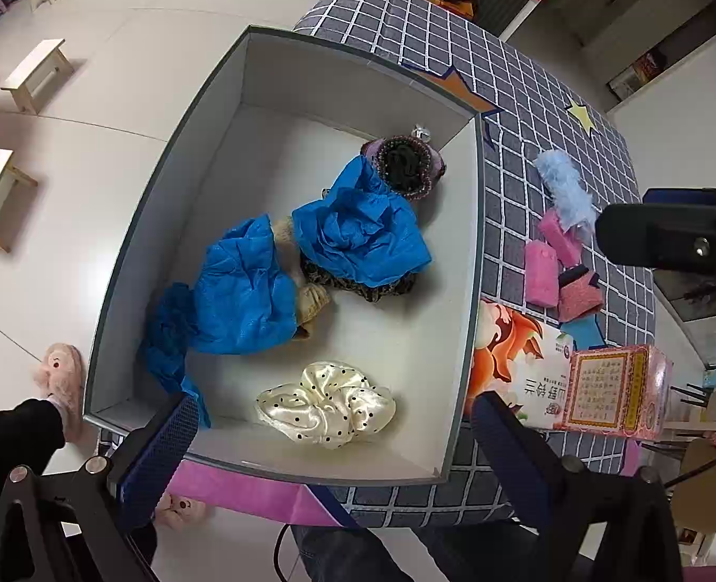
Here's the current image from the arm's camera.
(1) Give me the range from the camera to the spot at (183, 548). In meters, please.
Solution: 0.573 m
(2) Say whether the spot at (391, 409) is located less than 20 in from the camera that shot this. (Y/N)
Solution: Y
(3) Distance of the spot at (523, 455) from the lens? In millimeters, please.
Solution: 70 mm
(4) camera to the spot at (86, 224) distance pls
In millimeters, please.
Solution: 654 mm
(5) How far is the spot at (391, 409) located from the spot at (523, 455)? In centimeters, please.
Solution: 14.6 cm
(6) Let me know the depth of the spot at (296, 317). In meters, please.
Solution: 0.208 m
